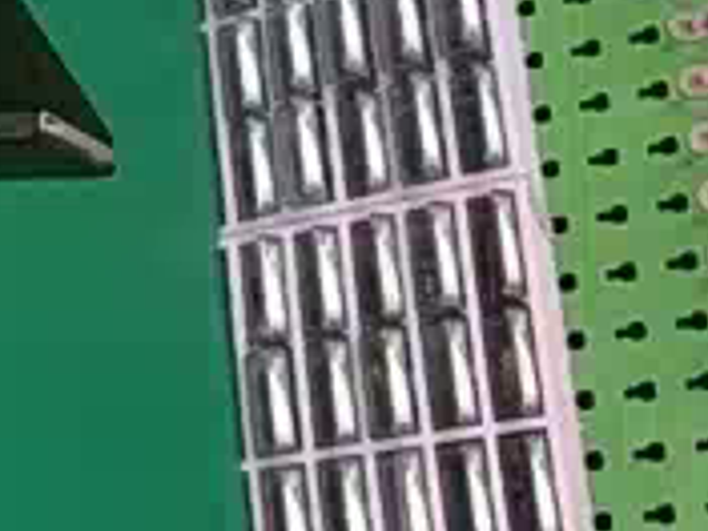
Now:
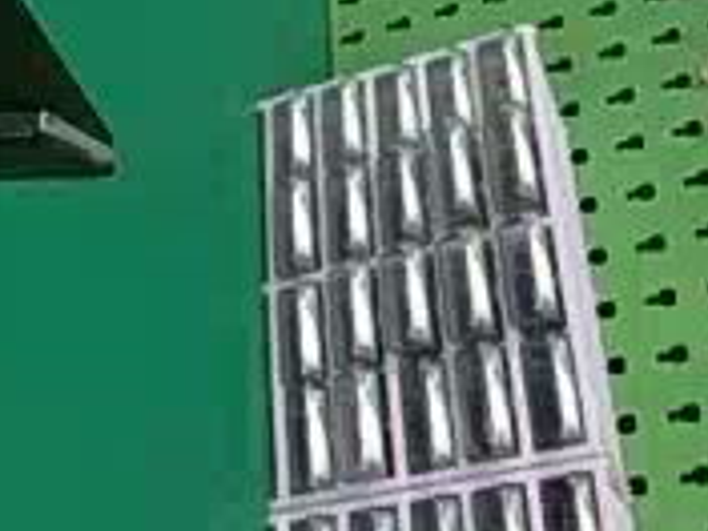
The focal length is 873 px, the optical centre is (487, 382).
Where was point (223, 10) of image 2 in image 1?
out of view
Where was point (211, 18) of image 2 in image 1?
out of view
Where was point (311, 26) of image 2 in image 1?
out of view
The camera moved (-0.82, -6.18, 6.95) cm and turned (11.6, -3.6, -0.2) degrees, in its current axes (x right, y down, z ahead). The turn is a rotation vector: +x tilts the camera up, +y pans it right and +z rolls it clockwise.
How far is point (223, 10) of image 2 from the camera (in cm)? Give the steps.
Match in image 1: out of view, so can't triangulate
Depth ≈ 65.6 cm
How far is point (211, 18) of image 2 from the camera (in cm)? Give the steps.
Match in image 1: out of view, so can't triangulate
Depth ≈ 63.3 cm
